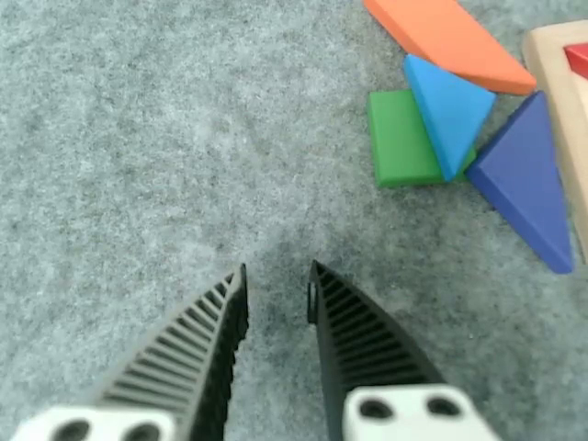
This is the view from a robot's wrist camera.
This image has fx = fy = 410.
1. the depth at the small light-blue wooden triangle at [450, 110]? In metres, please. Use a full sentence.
The distance from the camera to the small light-blue wooden triangle at [450, 110] is 0.137 metres.
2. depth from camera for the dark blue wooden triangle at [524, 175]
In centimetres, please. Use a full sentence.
The dark blue wooden triangle at [524, 175] is at a depth of 14.1 centimetres.
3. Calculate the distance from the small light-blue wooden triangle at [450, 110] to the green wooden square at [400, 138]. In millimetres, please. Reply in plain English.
Straight-line distance, the small light-blue wooden triangle at [450, 110] to the green wooden square at [400, 138]: 18 millimetres.
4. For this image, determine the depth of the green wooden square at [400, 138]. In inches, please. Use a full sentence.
The green wooden square at [400, 138] is at a depth of 5.6 inches.
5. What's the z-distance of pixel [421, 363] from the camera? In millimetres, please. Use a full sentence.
Pixel [421, 363] is at a depth of 87 millimetres.
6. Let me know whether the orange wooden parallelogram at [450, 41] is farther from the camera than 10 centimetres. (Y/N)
Y.
